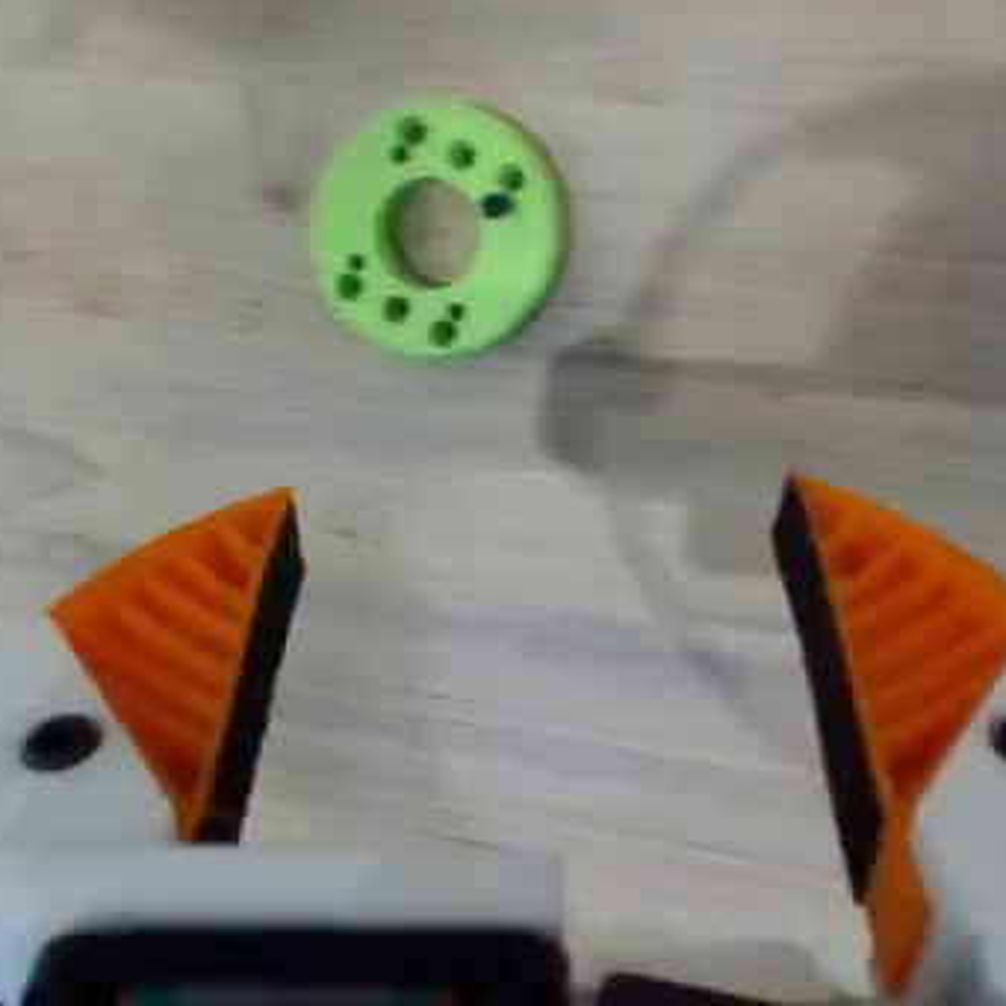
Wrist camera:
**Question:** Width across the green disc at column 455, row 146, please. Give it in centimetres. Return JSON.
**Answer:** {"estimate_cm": 9.0}

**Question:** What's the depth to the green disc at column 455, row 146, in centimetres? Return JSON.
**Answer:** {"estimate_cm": 36.5}

